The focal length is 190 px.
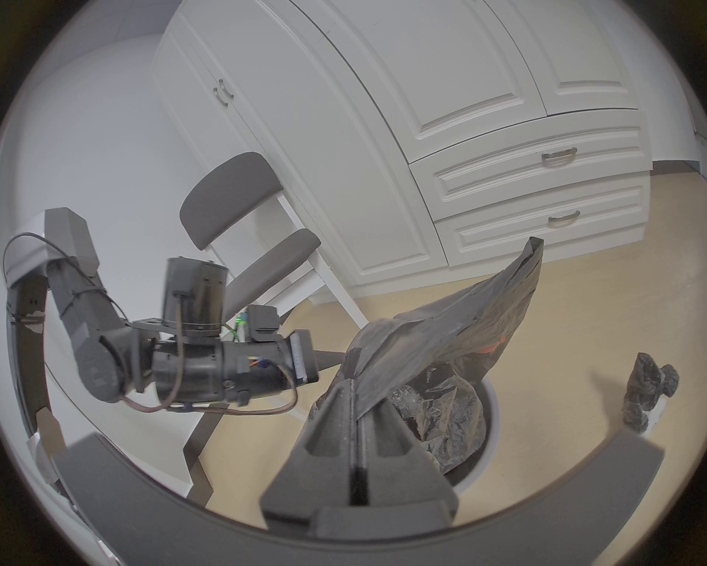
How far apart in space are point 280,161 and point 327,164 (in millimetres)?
185

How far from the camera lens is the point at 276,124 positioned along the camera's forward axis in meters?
0.48

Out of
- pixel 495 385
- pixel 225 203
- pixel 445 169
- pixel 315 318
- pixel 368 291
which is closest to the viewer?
pixel 495 385

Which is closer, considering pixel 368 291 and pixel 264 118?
pixel 264 118

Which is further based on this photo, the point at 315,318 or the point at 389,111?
the point at 315,318

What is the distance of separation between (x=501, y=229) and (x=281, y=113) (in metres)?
0.76

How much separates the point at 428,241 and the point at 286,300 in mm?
475

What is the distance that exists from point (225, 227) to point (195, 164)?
0.52m

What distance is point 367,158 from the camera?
48.8cm

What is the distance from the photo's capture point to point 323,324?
924 mm

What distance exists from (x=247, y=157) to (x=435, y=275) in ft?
2.62

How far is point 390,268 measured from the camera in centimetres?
73.5

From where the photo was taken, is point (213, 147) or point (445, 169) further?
point (213, 147)

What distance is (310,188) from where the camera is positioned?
0.61 metres

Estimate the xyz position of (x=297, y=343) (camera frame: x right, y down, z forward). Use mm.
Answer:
(-51, 55, 167)

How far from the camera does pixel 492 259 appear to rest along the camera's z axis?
21.69 inches

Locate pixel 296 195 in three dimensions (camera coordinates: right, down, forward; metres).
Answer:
(-0.209, -0.328, 0.653)

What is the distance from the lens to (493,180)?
1.282 ft

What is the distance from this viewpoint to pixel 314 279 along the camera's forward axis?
37.8 centimetres

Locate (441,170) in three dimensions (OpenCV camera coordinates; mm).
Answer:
(233, -299, 432)

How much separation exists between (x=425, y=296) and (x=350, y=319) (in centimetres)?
34.3

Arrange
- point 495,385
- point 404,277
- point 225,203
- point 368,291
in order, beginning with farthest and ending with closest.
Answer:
1. point 368,291
2. point 404,277
3. point 225,203
4. point 495,385

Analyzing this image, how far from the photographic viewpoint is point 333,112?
0.42 metres
